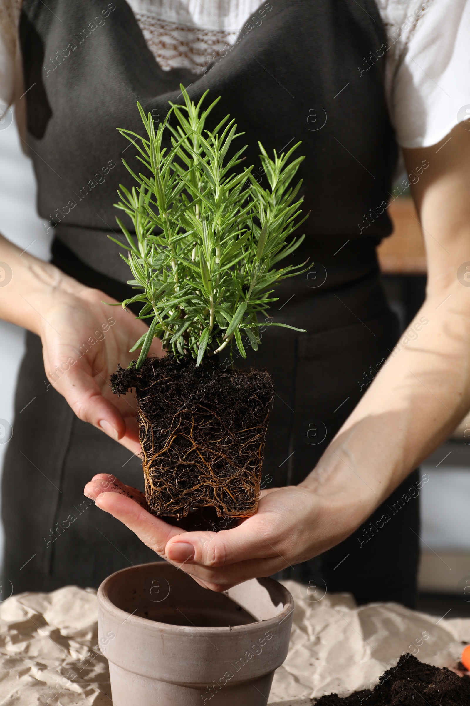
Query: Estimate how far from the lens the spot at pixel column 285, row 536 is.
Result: 492 mm
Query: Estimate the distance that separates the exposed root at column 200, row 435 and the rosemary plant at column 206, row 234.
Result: 123 mm
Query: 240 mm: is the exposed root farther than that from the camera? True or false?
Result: True
